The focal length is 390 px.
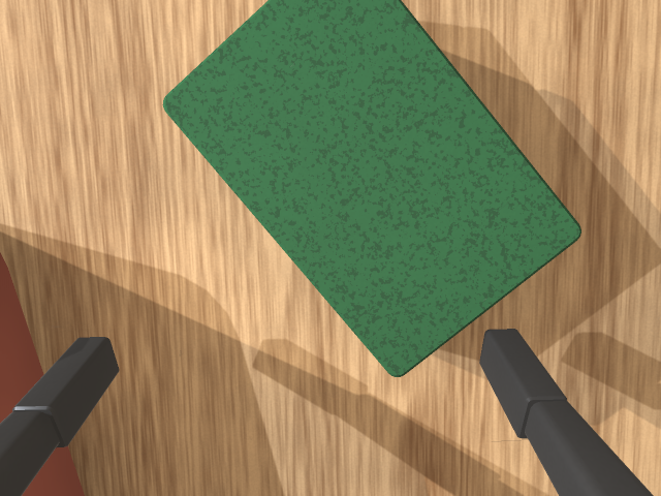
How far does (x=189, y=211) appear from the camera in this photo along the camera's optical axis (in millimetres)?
146

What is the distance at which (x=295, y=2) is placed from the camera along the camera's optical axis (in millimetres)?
99

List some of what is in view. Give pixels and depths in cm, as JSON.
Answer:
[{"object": "sponge", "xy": [372, 168], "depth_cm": 10.3}]

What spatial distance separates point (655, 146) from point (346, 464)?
162 mm

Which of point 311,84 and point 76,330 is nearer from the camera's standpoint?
point 311,84

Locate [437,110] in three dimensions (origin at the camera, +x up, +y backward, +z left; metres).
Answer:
(0.035, -0.101, -0.027)

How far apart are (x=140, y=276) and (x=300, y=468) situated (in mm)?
97

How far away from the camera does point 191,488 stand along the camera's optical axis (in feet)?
0.516

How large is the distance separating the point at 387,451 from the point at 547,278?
0.089 m

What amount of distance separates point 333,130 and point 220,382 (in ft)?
0.348

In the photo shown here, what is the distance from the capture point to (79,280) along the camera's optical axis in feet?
0.493

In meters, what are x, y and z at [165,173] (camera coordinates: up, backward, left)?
(0.028, -0.145, 0.061)

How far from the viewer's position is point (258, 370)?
15.1 centimetres

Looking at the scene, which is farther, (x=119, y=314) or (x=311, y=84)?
(x=119, y=314)

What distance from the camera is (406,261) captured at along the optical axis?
10.5 cm

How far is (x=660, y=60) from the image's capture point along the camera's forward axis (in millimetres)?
135

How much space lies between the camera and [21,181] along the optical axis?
14.7cm
